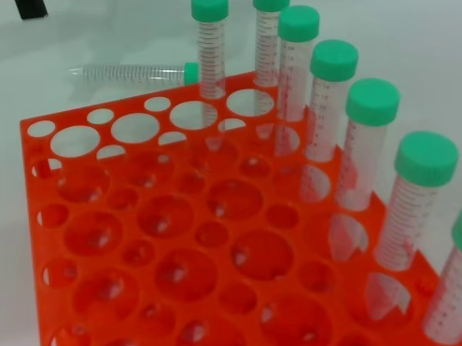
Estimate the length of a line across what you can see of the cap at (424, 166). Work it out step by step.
Real size ≈ 2.3 cm
Endpoints: (419, 185), (434, 132)
Apparent size = sqrt((434 - 419)^2 + (185 - 132)^2) = 55 px
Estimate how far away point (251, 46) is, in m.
0.514
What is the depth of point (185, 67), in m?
0.480
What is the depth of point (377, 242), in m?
0.260
